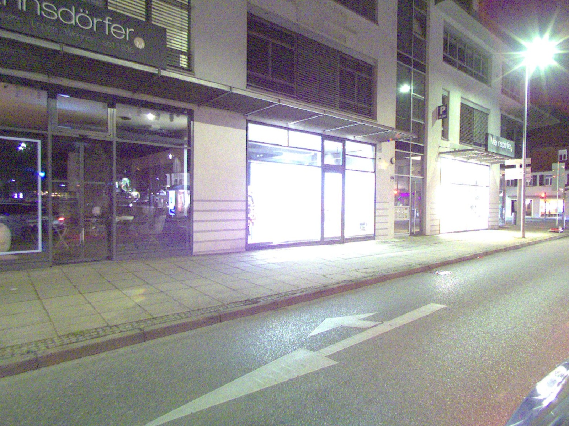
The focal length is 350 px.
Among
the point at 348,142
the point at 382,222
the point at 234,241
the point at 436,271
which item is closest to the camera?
the point at 436,271

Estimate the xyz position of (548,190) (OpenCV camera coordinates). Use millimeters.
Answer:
(32493, -2685, 45518)

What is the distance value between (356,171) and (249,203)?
678 centimetres

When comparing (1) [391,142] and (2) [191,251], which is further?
(1) [391,142]

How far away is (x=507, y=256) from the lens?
35.5 ft

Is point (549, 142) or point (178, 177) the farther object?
point (549, 142)

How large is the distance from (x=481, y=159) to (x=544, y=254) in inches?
387

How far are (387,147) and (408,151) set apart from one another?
1996mm

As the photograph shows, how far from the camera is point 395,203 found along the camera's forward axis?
47.4 ft

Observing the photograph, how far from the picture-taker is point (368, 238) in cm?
1339

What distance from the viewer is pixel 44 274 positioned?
5.91 meters

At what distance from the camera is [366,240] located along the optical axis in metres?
13.1

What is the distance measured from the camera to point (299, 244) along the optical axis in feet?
36.1

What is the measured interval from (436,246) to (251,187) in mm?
6473

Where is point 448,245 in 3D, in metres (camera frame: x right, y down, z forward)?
(5.63, 1.06, 12.52)

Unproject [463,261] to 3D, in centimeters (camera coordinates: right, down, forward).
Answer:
(474, 125, 968)

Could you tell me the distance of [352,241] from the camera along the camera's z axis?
12582 mm

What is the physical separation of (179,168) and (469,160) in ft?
50.0

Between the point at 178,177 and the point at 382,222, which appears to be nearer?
the point at 178,177

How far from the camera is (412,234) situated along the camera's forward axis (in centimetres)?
1551

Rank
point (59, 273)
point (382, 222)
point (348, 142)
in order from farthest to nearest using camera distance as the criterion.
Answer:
point (382, 222)
point (348, 142)
point (59, 273)

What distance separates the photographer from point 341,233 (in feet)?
40.6

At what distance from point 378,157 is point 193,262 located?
8785mm
